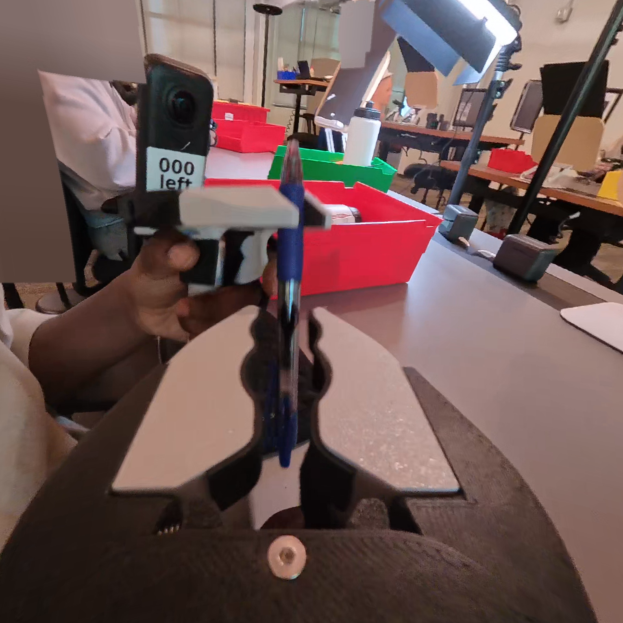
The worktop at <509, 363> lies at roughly 38.4 cm from the camera.
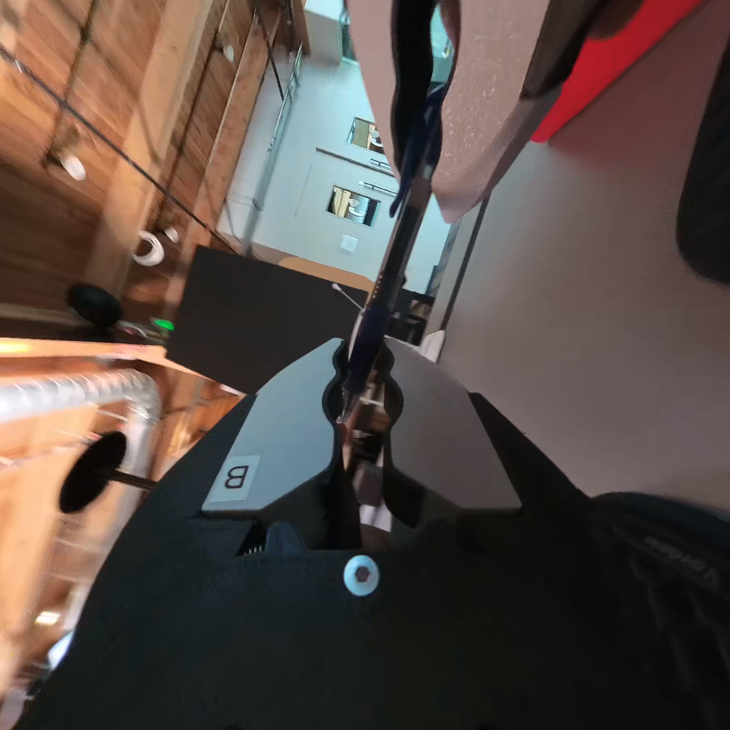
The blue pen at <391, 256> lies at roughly 11.7 cm from the camera.
